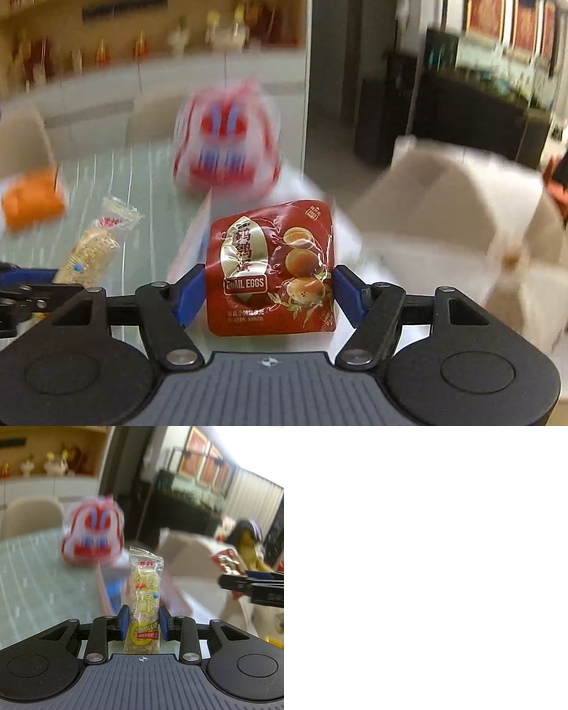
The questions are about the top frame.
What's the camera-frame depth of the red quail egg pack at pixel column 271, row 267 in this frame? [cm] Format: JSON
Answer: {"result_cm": 12.8}
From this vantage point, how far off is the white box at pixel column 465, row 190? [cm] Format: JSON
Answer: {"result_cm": 45.7}
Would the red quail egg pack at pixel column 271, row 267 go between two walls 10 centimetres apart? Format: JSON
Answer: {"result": true}
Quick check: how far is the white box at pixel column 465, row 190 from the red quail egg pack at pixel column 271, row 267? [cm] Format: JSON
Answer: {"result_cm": 48.7}
